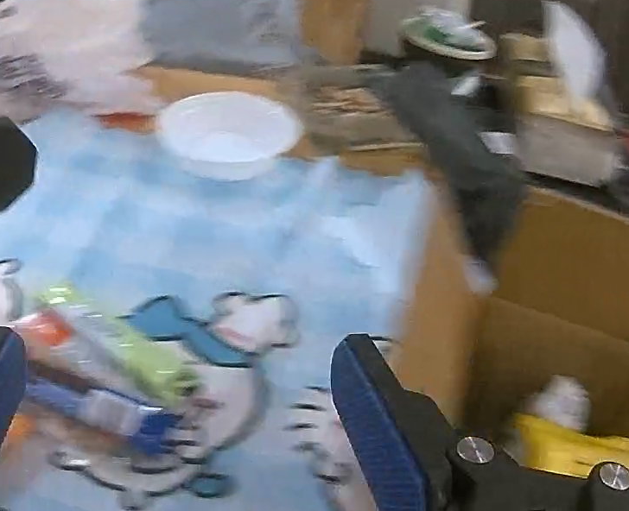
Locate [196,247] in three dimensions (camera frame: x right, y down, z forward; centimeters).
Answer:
(-9.7, -0.7, 43.4)

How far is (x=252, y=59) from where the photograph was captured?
1043 millimetres

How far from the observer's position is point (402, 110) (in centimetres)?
49.6

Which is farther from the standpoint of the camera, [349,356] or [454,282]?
[454,282]

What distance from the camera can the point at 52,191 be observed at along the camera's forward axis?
1.510 ft

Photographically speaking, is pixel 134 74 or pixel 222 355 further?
pixel 134 74

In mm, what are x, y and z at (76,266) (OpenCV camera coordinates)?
(-189, 11, 396)

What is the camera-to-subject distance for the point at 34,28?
1.494 ft

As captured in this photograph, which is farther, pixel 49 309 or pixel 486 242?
pixel 486 242

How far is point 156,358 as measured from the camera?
0.333 m

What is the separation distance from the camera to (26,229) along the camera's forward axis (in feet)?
1.370

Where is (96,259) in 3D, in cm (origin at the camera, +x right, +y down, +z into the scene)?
(-17.6, 0.5, 40.7)

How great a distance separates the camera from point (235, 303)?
1.302 ft

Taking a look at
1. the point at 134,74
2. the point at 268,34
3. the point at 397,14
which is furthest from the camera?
the point at 397,14

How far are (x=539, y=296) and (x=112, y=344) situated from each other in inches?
10.36

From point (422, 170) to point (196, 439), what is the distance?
1.157ft

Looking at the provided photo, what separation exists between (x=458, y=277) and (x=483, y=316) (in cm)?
5.5

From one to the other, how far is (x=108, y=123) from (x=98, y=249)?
0.695 feet

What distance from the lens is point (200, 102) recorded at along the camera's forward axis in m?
0.552

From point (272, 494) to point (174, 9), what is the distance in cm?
123.9

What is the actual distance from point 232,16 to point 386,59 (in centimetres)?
76.5

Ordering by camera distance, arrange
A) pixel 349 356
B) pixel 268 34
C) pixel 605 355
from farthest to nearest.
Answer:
1. pixel 268 34
2. pixel 605 355
3. pixel 349 356

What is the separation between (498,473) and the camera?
0.076 meters
